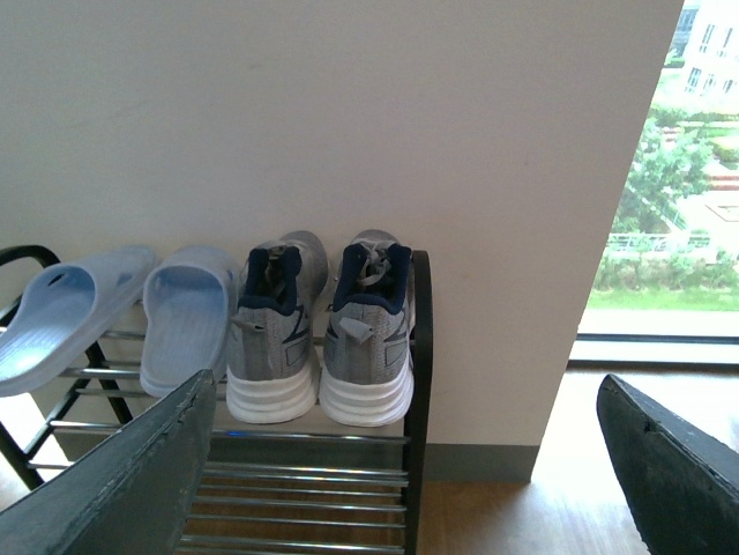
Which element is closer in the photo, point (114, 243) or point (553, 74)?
point (553, 74)

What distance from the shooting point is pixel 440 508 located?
0.871m

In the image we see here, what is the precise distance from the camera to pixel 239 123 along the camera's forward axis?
509 mm

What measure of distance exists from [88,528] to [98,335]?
1.490 feet

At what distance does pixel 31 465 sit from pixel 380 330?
570mm

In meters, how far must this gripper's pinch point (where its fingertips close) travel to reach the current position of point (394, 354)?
0.279

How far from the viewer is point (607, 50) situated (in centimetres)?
46.2

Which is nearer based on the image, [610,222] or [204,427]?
[204,427]

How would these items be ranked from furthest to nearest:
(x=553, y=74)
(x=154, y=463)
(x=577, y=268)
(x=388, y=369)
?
(x=577, y=268) > (x=553, y=74) > (x=388, y=369) > (x=154, y=463)

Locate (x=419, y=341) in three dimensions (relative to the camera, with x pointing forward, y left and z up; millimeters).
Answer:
(407, -44, -52)

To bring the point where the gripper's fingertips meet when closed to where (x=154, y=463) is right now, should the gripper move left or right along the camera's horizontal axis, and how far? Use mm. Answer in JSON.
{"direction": "left", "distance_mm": 43}

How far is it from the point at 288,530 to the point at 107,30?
0.812 meters

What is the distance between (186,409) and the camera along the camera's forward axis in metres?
0.084

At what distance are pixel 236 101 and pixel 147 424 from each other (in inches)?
19.07

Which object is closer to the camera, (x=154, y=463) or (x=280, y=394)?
(x=154, y=463)

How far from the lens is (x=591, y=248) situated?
1.912 ft

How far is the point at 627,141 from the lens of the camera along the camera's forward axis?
20.17 inches

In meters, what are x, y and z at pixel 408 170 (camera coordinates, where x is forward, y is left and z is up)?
(0.531, -0.044, 0.130)

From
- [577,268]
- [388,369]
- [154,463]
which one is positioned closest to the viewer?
[154,463]

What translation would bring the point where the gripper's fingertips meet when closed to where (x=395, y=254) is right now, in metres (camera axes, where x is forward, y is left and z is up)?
(0.321, -0.015, 0.048)

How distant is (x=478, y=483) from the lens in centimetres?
90.9

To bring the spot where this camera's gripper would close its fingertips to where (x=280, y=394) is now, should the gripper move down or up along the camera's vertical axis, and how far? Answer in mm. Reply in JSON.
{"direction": "down", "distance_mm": 73}

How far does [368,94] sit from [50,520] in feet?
1.605

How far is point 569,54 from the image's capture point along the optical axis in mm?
465

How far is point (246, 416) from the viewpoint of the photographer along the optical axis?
401 millimetres

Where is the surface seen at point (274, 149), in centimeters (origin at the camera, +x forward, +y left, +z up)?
(52.4, 10.9, 15.2)

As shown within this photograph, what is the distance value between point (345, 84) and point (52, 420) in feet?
2.025
